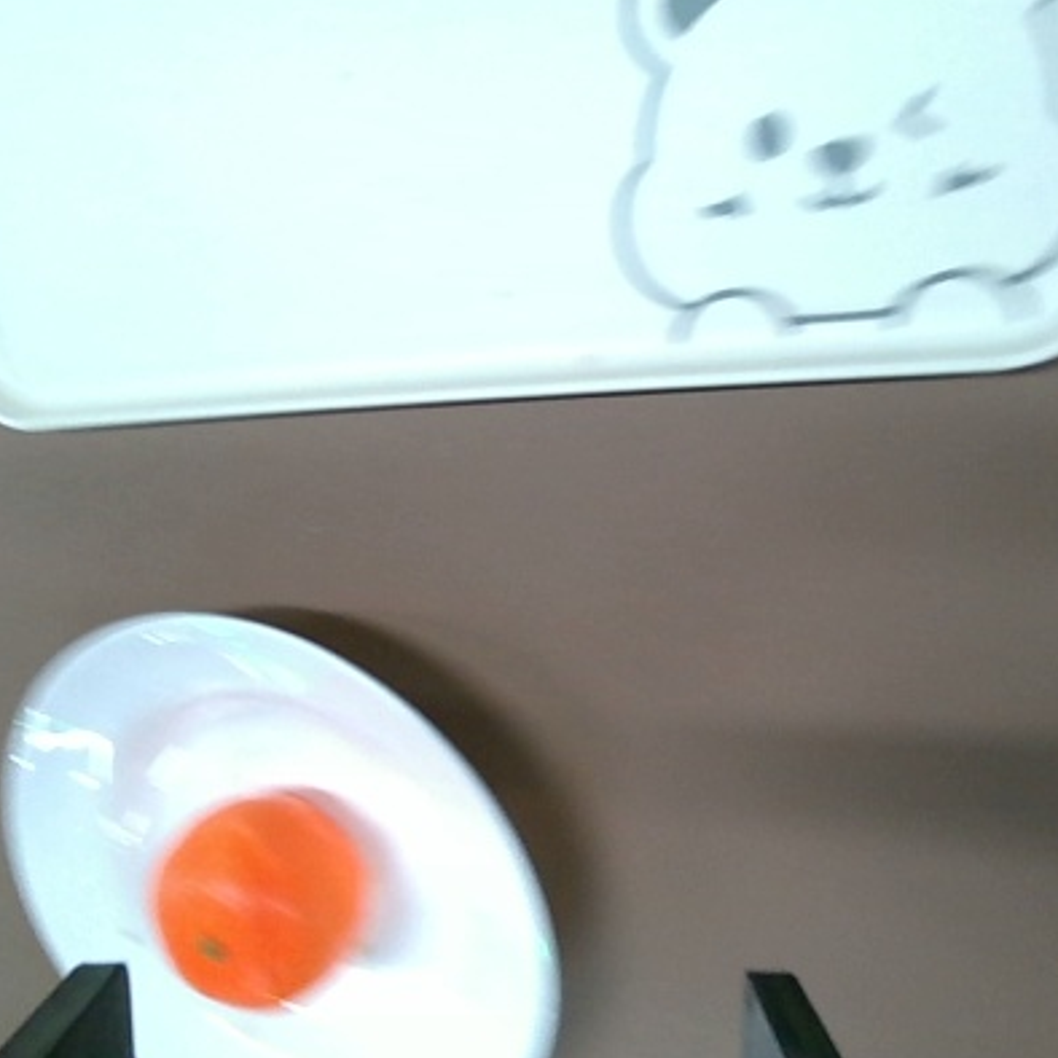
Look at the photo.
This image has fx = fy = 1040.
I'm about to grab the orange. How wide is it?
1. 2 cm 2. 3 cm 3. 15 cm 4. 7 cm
4
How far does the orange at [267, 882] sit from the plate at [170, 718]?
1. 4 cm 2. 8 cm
2
